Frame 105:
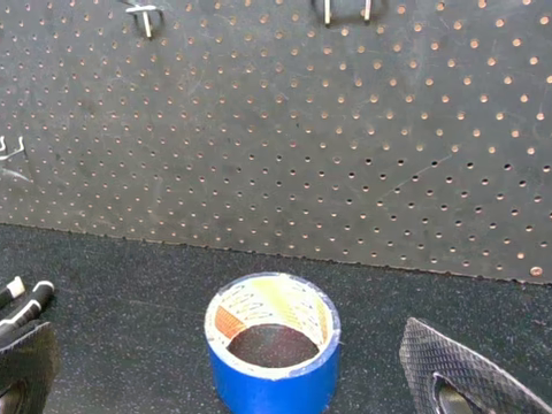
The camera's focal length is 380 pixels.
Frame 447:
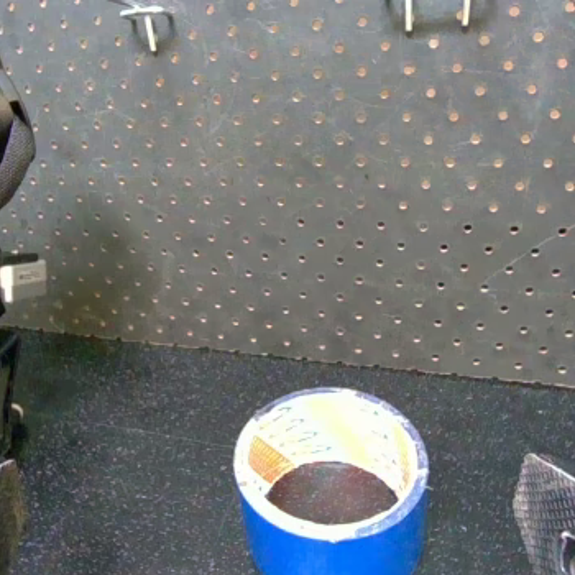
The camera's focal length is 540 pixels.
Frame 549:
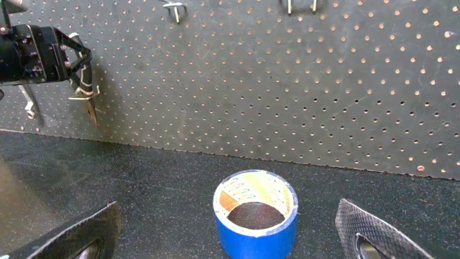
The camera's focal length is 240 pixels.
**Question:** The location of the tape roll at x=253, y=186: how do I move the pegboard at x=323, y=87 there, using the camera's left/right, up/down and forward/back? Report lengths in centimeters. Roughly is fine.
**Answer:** left 10; down 13; back 2

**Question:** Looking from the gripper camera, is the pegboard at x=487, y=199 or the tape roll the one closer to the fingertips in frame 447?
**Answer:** tape roll

